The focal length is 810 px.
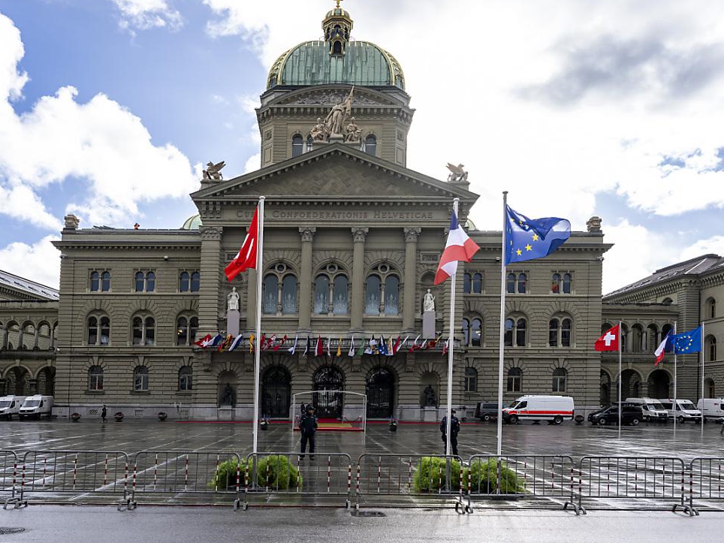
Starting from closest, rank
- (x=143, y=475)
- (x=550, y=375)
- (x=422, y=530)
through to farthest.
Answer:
(x=422, y=530), (x=143, y=475), (x=550, y=375)

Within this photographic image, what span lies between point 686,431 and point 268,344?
31260 mm

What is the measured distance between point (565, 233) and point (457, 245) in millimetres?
3132

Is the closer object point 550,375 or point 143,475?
point 143,475

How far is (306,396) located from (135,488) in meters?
40.0

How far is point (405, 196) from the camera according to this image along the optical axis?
63117 mm

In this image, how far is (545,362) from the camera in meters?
72.3

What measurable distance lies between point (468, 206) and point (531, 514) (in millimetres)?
45143

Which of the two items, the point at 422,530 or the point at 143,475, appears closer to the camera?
the point at 422,530

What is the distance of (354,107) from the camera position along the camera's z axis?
74348mm

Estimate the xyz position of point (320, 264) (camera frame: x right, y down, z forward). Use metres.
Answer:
(-3.28, -0.53, 64.09)

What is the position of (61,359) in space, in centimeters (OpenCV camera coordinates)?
(-2637, 770, 7168)

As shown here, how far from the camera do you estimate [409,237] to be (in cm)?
6312

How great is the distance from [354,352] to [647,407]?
3024 centimetres

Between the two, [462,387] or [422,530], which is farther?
[462,387]

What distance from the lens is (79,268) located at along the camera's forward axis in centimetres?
7252

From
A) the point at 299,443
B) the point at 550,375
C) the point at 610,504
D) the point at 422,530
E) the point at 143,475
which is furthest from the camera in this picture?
the point at 550,375

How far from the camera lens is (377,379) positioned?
64075 mm

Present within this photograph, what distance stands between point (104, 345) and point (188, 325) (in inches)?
299

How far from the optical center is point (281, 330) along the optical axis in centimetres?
6353

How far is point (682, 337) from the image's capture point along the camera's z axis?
180ft

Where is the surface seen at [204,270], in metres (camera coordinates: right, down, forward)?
(-12.40, -0.06, 64.36)

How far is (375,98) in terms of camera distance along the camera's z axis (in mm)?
74955
